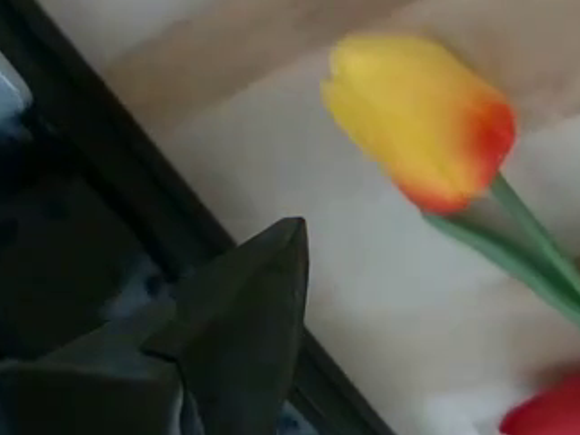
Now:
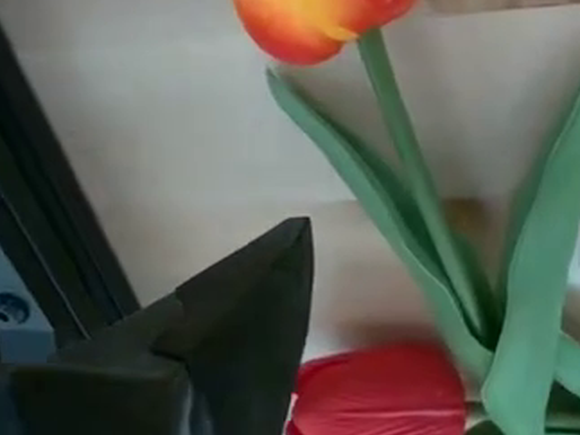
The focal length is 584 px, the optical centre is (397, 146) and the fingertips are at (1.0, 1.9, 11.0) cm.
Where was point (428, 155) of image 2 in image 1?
[554, 232]
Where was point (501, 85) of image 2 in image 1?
out of view
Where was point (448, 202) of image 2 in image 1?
[579, 258]
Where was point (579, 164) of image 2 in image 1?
out of view
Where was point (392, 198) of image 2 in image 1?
[540, 270]
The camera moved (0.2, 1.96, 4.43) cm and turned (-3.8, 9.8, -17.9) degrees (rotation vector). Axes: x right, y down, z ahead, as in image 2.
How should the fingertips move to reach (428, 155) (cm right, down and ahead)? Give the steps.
In image 1: (554, 232)
Lens distortion: small
Corrected for the turn = (554, 232) rotated by (3.8, -9.8, 17.9) degrees = (425, 219)
Parallax in y = 219 - 155 = 64 px
Pixels from centre = 219 - 146 = 73 px
Depth = (focal length * move down - pixels from centre * move ahead) / parallax = (584 * 1.96 - 73 * 4.43) / 64 = (1144.64 - 323.39) / 64 = 821.25 / 64 = 12.8 cm
Right of the camera = (x - centre x) * depth / focal length = (428 - 397) * 12.8 / 584 = 0.7 cm
Down from the camera = (y - centre y) * depth / focal length = (155 - 146) * 12.8 / 584 = 0.2 cm
From the fingertips = (right, down, depth) - fingertips = (0.7, 0.2, 12.8) - (1.0, 1.9, 11.0) = (-0.3, -1.7, 1.8) cm
Between the fingers? no
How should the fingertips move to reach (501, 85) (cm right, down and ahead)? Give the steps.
In image 1: out of view, so can't triangulate
Estimated depth ≈ 12.4 cm
Right of the camera = (x - centre x) * depth / focal length = (501 - 397) * 12.4 / 584 = 2.2 cm
Down from the camera = (y - centre y) * depth / focal length = (85 - 146) * 12.4 / 584 = -1.3 cm
From the fingertips = (right, down, depth) - fingertips = (2.2, -1.3, 12.4) - (1.0, 1.9, 11.0) = (1.2, -3.2, 1.4) cm
Between the fingers? no
